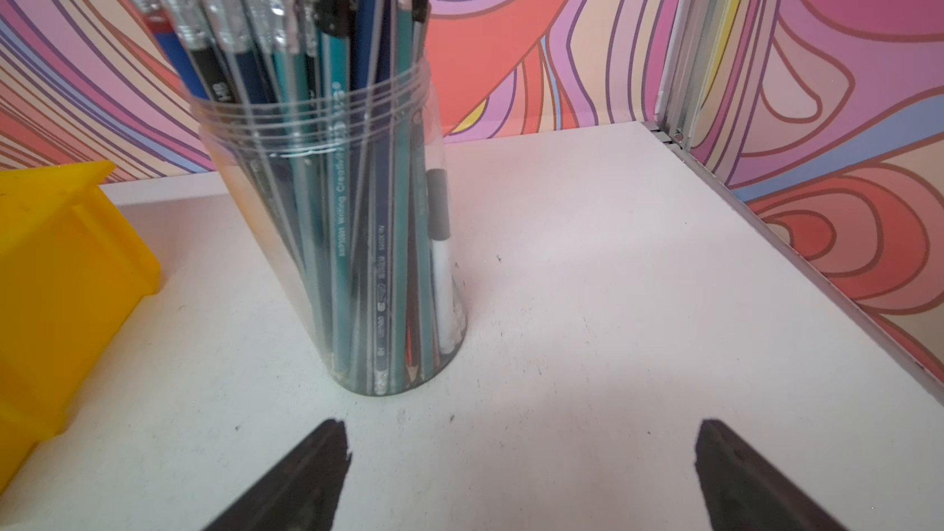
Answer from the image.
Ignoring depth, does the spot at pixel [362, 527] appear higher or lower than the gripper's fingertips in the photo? lower
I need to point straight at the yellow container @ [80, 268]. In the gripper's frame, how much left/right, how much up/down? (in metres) left 0.242 and down 0.027
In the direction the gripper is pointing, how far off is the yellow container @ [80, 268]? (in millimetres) 120
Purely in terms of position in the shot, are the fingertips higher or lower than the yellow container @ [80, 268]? lower
